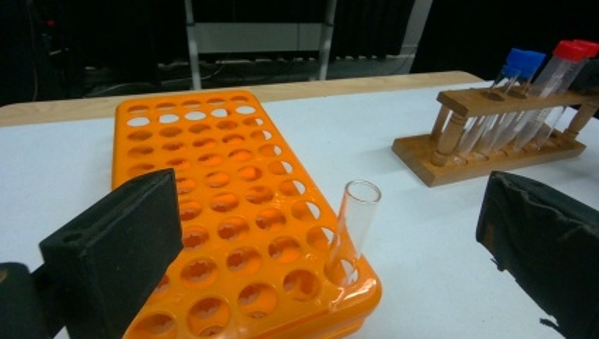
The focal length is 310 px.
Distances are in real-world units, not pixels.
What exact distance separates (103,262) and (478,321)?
0.221 m

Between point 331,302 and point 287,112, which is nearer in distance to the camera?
point 331,302

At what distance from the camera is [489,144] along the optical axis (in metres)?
0.319

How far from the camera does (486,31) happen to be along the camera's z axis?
44.80 inches

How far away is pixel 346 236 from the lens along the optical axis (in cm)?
14.1

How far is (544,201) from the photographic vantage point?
2.68 inches

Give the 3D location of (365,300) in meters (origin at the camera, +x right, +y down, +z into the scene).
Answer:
(0.032, 0.063, 0.149)

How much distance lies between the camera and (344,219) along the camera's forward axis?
0.137 meters

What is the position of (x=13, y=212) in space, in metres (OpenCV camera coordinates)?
(-0.212, 0.031, 0.226)

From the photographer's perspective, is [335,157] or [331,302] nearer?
[331,302]

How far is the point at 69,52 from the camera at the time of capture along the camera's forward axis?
4.945 feet

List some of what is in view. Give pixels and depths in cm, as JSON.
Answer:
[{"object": "wooden rack", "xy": [488, 141], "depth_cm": 31.5}, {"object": "orange rack", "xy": [212, 197], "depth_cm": 19.2}]

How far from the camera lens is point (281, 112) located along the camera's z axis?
1.272 ft

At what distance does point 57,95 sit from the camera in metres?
1.230

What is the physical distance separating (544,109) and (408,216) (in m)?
0.182

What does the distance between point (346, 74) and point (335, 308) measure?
2262 millimetres

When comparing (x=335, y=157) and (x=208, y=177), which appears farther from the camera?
(x=335, y=157)

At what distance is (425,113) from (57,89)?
1.420 metres
